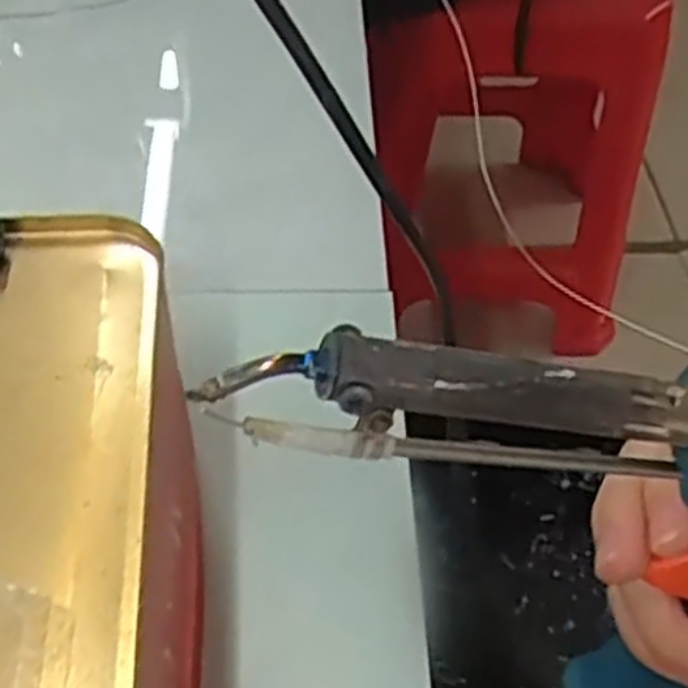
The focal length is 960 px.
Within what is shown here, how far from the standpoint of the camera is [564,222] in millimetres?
1521

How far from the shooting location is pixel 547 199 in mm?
1505

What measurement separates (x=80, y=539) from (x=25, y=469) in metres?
0.029

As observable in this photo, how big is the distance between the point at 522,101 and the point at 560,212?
0.662ft

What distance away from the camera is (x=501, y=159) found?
1.568 meters

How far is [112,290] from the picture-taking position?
27.3cm

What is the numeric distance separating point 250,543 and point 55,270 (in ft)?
0.327

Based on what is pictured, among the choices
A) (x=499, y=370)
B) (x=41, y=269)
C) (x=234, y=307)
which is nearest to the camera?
(x=499, y=370)

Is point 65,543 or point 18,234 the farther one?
point 18,234

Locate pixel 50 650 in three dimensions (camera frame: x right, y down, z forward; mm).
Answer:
(-65, 68, 207)

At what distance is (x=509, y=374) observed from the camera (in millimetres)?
184

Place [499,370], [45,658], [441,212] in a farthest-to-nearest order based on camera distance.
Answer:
[441,212] → [45,658] → [499,370]

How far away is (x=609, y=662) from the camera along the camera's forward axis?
299 millimetres

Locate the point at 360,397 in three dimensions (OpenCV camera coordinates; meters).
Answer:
(0.003, 0.010, 0.174)

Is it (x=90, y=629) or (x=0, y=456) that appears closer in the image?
(x=90, y=629)

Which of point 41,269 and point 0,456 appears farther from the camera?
point 41,269

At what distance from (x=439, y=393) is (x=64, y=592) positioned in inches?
4.01

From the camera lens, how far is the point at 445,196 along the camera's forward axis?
1270 millimetres

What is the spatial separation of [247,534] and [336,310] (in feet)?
0.391

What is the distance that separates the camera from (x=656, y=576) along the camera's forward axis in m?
0.245

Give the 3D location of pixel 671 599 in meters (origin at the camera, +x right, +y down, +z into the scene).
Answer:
(0.085, 0.067, 0.254)

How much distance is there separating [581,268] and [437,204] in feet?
0.907

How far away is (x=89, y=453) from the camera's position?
24.1cm
